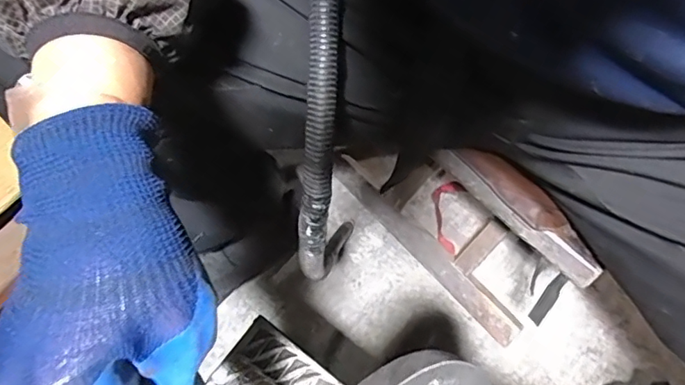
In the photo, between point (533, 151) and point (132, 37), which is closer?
point (132, 37)

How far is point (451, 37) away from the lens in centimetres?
33.4

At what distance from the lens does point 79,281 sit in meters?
0.19

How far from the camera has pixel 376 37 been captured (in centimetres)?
35.6

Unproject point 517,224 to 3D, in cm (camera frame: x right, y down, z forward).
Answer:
(16.0, 2.8, 48.0)

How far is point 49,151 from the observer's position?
0.642 feet

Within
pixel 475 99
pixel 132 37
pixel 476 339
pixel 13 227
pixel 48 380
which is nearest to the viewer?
pixel 48 380

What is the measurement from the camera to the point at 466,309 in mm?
658

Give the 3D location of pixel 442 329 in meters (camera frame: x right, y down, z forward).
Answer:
(0.122, 0.165, 0.653)

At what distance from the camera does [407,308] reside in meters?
0.66

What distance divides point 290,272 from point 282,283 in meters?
0.02

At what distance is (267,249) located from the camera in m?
0.61

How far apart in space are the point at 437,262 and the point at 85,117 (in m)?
0.53

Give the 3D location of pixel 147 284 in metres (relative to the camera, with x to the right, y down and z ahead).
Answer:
(-0.070, 0.033, 0.192)

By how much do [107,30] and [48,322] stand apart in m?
0.12

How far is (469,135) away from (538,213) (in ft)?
0.33

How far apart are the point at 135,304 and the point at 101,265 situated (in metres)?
0.02

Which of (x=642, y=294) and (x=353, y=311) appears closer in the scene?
(x=642, y=294)

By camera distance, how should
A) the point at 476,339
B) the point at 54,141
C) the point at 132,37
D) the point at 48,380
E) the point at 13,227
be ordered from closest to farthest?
the point at 48,380, the point at 54,141, the point at 132,37, the point at 13,227, the point at 476,339

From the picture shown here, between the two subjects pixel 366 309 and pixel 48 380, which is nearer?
pixel 48 380

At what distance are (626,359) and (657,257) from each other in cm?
34.9

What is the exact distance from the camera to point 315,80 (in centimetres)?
34.0

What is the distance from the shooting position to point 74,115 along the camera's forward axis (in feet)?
0.65
